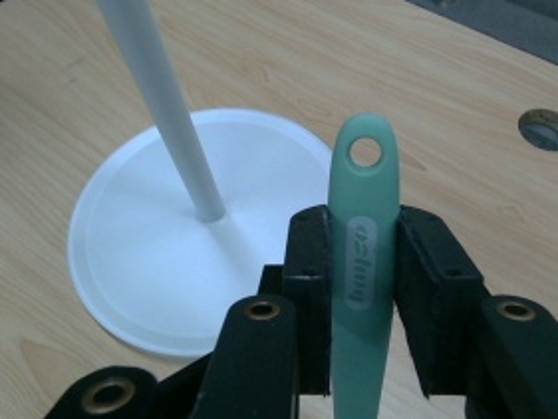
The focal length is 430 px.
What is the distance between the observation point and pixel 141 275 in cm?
30.2

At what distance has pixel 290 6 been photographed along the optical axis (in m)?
0.467

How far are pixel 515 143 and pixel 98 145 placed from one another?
0.352 m

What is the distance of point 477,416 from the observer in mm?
68

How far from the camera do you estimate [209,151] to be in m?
0.355

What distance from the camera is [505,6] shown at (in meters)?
1.353

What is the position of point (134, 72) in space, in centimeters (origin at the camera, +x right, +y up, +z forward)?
(-6.7, 6.4, 20.9)

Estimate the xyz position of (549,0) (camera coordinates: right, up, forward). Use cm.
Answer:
(90.1, 69.9, 135.2)

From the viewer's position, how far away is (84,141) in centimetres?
38.6

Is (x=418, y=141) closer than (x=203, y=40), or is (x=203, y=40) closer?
(x=418, y=141)

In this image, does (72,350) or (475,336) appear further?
(72,350)

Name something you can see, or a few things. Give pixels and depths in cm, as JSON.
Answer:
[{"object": "mint-green spatula", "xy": [358, 275], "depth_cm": 10.4}]

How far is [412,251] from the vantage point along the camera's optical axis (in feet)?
0.285

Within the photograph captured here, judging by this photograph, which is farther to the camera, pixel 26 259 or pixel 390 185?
pixel 26 259

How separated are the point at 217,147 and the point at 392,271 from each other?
27.0 centimetres

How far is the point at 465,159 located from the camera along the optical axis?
0.340m

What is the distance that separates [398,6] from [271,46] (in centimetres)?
14.8

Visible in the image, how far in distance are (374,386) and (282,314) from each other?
0.069m
